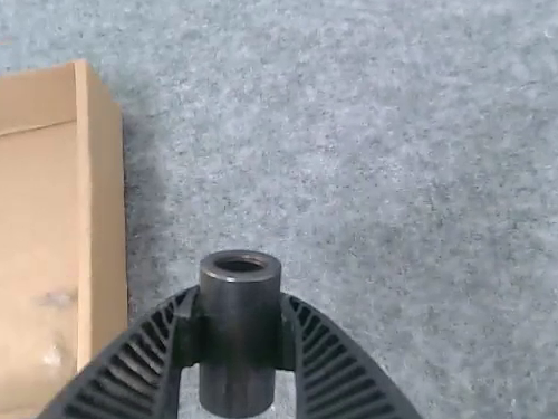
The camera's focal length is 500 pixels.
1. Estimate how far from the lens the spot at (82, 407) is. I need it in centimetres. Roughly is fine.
8 cm or so.
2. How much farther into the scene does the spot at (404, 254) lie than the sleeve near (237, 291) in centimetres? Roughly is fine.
Approximately 11 cm.
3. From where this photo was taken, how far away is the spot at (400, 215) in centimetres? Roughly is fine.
Approximately 22 cm.
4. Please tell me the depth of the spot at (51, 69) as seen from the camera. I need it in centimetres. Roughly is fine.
Approximately 26 cm.
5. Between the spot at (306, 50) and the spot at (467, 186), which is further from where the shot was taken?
The spot at (306, 50) is farther.
